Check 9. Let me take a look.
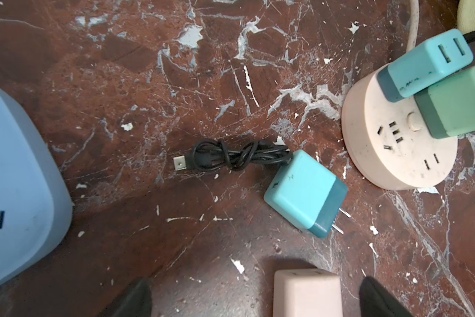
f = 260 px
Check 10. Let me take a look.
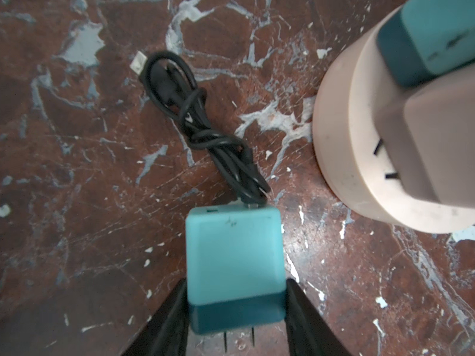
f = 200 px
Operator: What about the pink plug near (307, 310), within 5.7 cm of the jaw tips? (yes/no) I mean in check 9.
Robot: No.
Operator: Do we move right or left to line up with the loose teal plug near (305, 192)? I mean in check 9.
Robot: right
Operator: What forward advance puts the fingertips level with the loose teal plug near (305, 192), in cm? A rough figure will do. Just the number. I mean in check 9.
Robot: 8
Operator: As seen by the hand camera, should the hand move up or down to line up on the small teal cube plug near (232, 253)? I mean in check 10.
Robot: up
